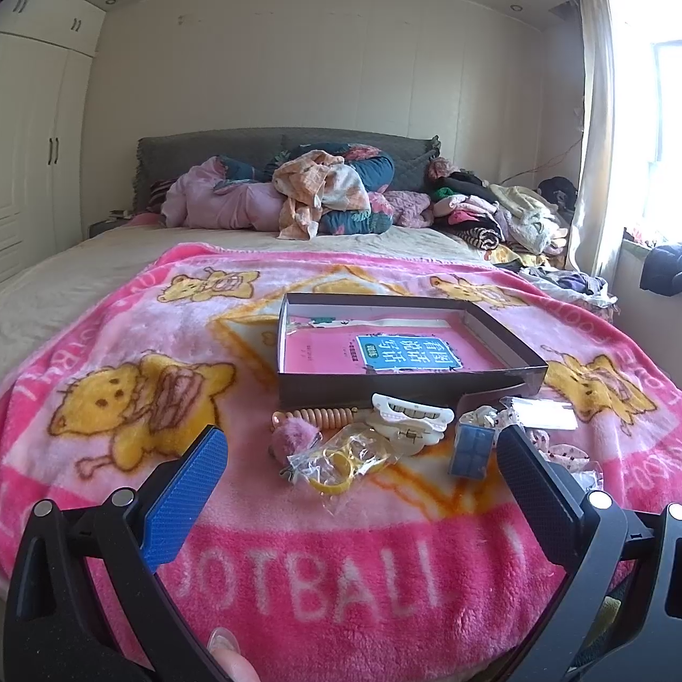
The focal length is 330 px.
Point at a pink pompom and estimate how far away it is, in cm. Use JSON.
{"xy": [294, 436], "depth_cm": 22.8}
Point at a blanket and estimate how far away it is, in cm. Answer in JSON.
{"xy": [317, 181], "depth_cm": 122.8}
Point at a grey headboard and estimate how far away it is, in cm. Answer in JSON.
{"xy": [163, 157], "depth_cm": 171.8}
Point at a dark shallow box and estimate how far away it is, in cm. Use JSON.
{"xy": [515, 371], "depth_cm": 32.2}
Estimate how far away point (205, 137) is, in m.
1.765
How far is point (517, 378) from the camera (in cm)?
32.7
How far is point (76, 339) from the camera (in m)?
0.353
